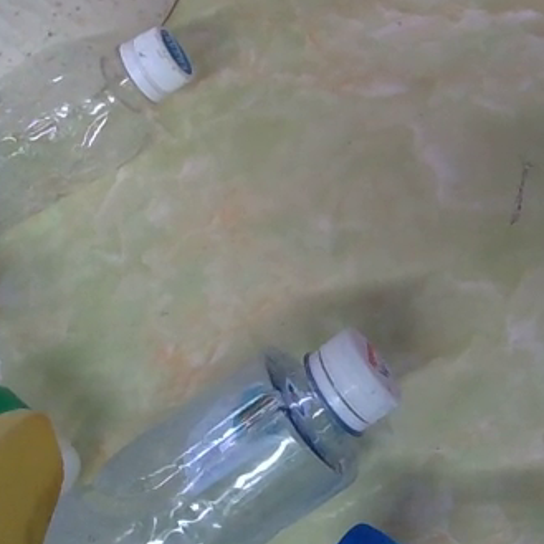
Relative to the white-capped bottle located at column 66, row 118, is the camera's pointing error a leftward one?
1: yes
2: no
2: no
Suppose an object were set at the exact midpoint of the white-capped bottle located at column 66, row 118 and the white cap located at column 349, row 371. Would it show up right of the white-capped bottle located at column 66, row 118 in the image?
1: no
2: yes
2: yes
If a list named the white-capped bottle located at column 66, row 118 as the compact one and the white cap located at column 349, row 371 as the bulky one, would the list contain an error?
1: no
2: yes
2: yes
